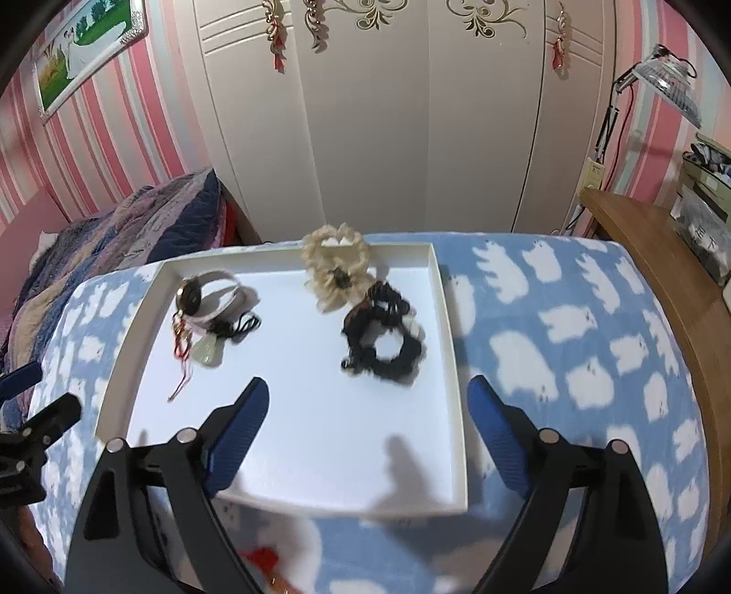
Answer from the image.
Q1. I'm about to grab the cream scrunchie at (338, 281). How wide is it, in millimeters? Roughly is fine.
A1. ~58 mm

